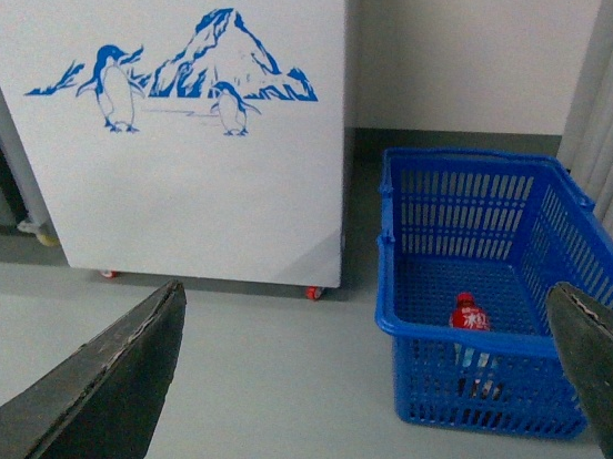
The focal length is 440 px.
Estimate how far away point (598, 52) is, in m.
0.929
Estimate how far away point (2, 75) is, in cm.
63.1
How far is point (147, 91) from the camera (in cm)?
62.8
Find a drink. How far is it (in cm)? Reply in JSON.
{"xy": [470, 317], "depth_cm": 73.3}
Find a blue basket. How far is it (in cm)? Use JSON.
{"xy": [384, 248], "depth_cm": 64.8}
